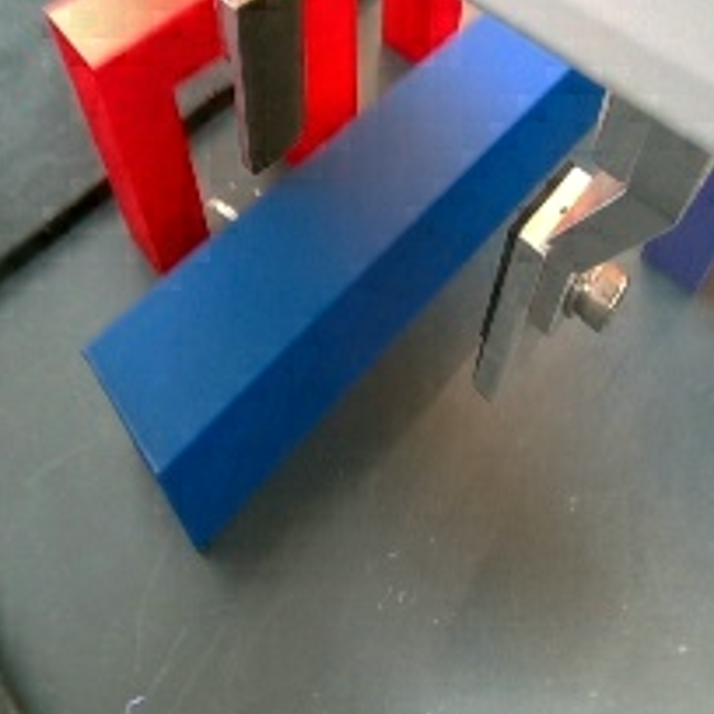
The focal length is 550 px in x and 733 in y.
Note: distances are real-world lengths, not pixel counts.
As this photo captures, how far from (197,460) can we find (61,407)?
0.232 ft

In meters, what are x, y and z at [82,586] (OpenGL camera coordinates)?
(-0.076, -0.047, -0.148)

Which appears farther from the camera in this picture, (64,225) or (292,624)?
(64,225)

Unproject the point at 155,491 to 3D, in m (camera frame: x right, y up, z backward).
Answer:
(-0.059, -0.030, -0.160)

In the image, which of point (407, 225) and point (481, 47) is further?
point (481, 47)

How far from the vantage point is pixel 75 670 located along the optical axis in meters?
0.138

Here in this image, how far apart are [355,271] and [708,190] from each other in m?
0.111

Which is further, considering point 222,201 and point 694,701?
point 222,201

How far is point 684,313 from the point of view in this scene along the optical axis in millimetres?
186

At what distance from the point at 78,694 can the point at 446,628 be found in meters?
0.094

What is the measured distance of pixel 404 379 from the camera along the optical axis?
17.6 cm

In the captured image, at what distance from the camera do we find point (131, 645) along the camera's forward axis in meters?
0.141

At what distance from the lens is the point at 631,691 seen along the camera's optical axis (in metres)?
0.135

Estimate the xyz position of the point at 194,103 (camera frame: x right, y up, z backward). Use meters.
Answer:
(-0.069, 0.081, -0.229)

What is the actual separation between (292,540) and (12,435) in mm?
94

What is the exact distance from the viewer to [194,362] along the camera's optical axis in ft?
0.443

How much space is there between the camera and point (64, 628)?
0.470 ft

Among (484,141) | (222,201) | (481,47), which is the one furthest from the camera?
(222,201)

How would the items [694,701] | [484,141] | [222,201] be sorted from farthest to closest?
1. [222,201]
2. [484,141]
3. [694,701]

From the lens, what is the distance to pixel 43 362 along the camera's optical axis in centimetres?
18.1

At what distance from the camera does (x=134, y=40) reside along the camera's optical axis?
144 millimetres

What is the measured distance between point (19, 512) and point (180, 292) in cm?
7.2

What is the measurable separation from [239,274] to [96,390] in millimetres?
65
